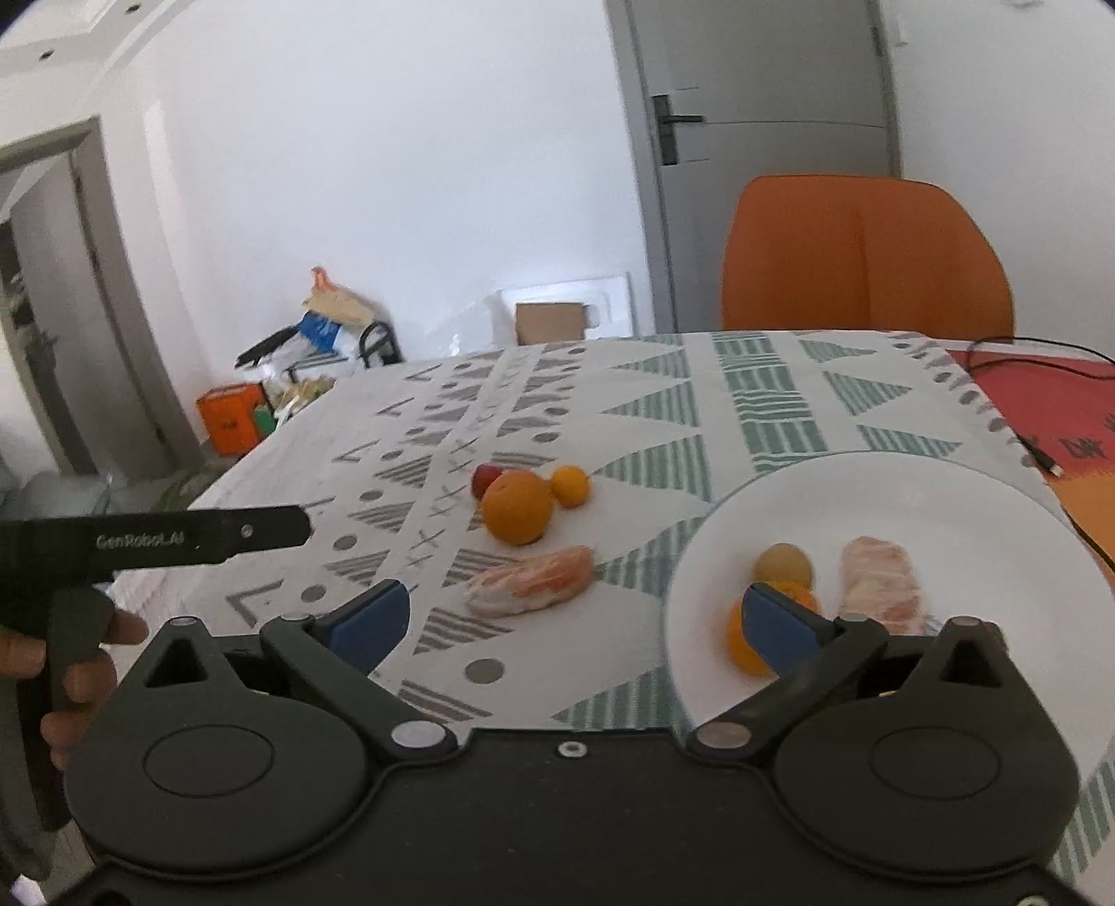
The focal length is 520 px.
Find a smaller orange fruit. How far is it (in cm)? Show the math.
Location: (571, 486)
Edges: (570, 465), (570, 508)
Apparent span = 508 − 465 = 43 px
Real span ≈ 2.5 cm
Depth = focal length × real span / apparent span = 520 × 2.5 / 43 = 30.2 cm
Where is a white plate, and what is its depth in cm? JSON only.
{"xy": [989, 552], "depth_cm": 19.2}
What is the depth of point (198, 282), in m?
1.946
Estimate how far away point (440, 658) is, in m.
0.230
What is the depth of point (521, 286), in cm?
175.5
